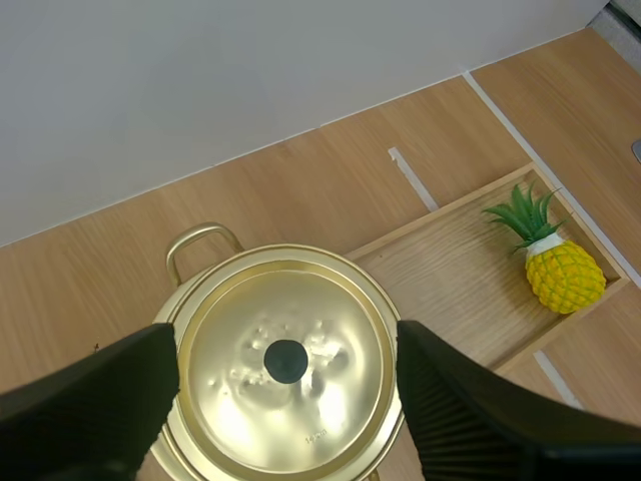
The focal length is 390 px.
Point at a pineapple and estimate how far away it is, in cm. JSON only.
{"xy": [566, 280], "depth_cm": 34.5}
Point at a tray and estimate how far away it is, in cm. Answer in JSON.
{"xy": [453, 276], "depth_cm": 38.3}
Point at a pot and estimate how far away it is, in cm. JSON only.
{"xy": [287, 396], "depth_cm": 25.2}
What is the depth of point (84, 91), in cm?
23.8
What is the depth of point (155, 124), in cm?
29.8
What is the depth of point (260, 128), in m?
0.38
